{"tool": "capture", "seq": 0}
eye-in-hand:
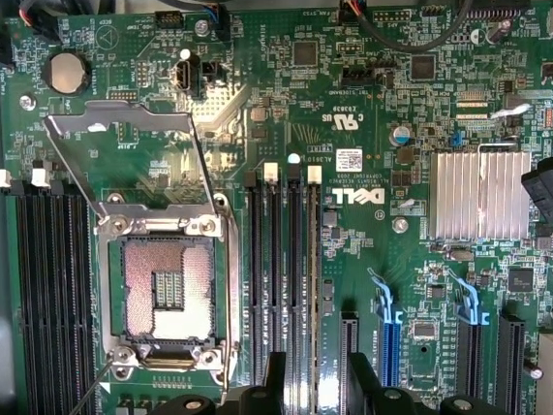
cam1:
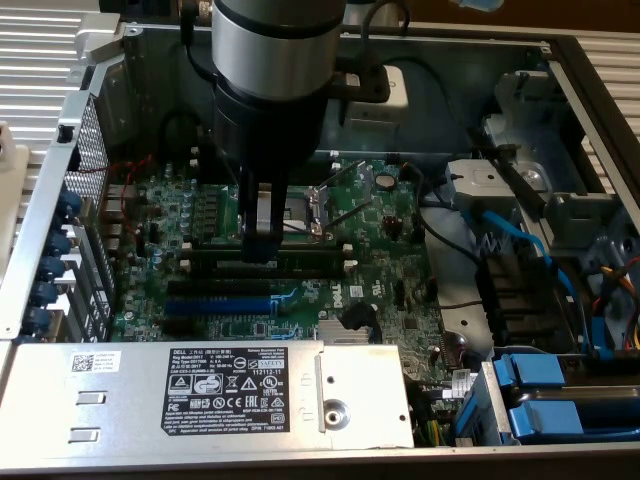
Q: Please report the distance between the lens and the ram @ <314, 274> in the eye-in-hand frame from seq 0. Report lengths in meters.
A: 0.196 metres
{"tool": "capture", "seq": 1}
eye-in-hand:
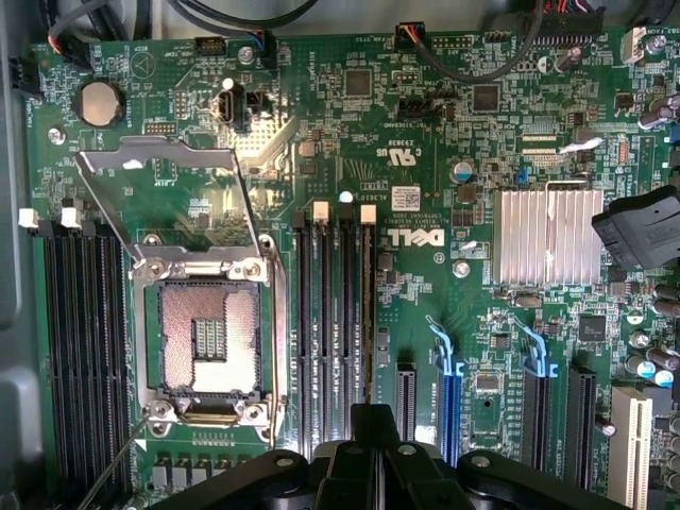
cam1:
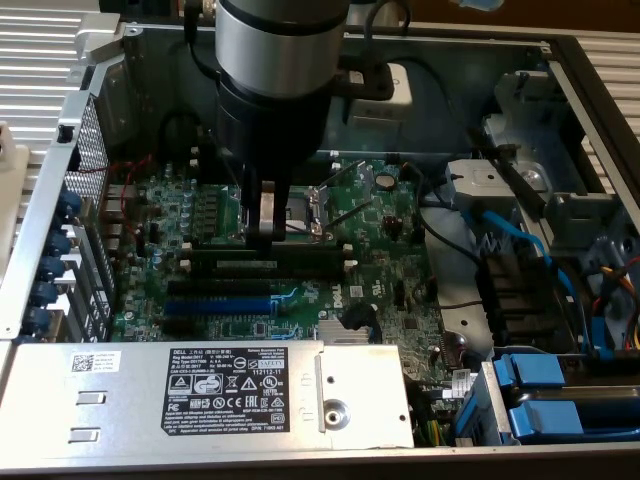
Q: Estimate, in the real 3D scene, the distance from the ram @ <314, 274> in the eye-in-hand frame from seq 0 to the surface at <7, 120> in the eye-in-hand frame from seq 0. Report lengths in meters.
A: 0.185 metres
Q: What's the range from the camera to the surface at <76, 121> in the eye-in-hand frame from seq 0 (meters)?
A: 0.155 metres
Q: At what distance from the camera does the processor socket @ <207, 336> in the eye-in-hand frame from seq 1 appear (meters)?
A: 0.207 metres
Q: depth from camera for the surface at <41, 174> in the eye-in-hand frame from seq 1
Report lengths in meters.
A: 0.207 metres
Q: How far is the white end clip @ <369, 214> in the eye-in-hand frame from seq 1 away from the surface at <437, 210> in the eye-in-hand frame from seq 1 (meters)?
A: 0.037 metres
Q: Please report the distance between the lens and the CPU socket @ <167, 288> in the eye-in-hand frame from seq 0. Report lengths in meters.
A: 0.205 metres
